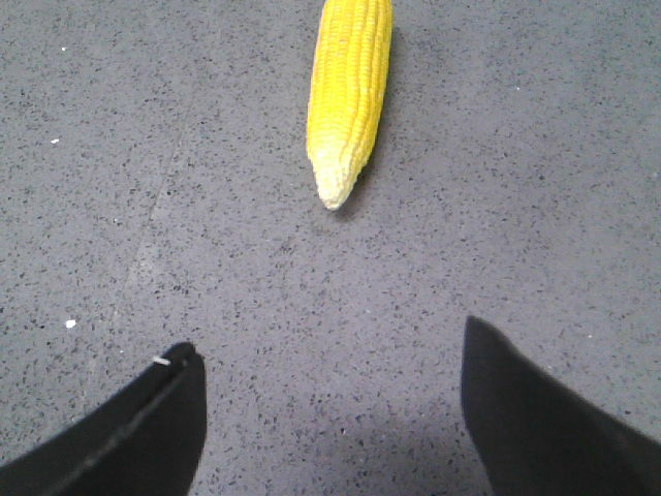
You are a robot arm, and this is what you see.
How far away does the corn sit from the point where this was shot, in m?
0.310m.
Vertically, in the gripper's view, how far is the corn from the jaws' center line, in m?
0.056m up.
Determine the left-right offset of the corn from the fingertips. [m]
0.009m to the right.
